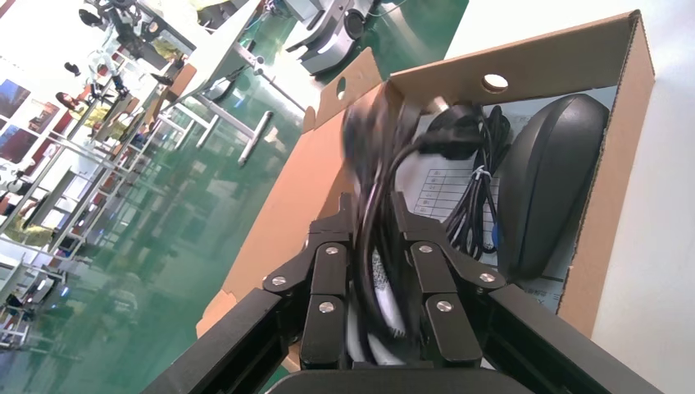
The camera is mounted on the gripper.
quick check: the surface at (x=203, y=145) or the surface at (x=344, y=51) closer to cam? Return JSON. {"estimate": "surface at (x=344, y=51)"}
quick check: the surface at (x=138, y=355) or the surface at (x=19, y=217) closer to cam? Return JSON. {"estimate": "surface at (x=138, y=355)"}
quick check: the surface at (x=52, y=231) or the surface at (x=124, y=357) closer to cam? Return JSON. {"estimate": "surface at (x=124, y=357)"}
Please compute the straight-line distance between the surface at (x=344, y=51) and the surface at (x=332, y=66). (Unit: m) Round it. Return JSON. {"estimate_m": 0.2}
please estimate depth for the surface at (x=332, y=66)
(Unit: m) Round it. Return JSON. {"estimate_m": 2.5}
